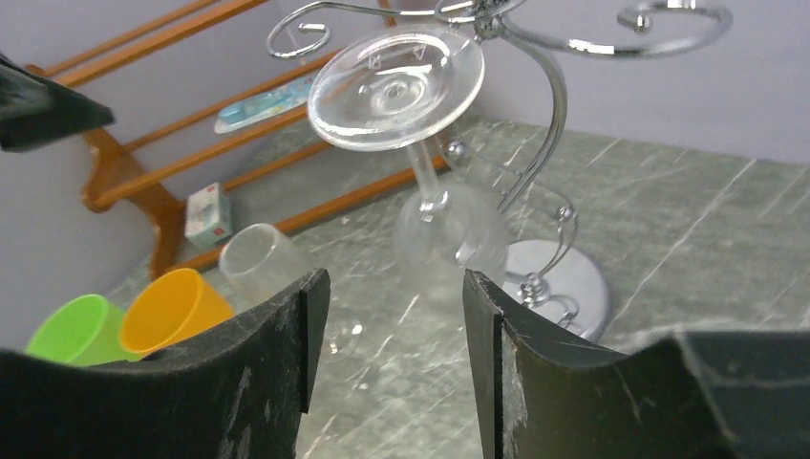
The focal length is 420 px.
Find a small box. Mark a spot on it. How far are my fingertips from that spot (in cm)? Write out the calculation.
Where the fingertips would meet: at (396, 279), depth ≈ 14.9 cm
Small box: at (209, 227), depth ≈ 63.1 cm
Forward = object depth − fingertip depth = 63.1 − 14.9 = 48.2 cm
Right of the fingertips ≈ -30.5 cm
Down from the fingertips ≈ -2.0 cm
Straight-line distance = √(forward² + right² + down²) = √(48.2² + (-30.5)² + (-2.0)²) = 57.1 cm
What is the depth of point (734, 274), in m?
0.402
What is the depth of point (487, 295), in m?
0.111
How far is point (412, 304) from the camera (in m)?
0.494
